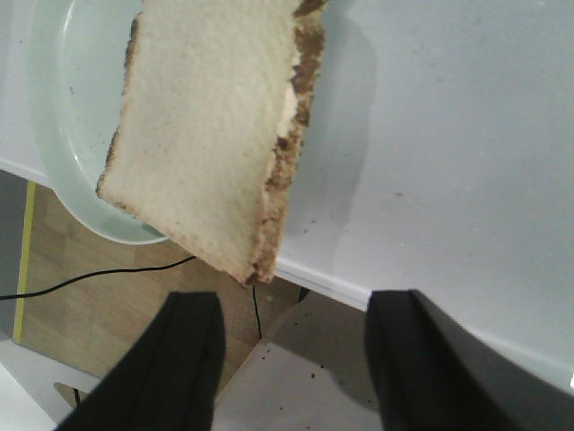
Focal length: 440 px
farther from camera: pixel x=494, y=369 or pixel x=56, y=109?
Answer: Pixel x=56, y=109
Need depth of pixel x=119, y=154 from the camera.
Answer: 9.0 inches
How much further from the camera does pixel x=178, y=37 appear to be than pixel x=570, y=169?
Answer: 1.5 inches
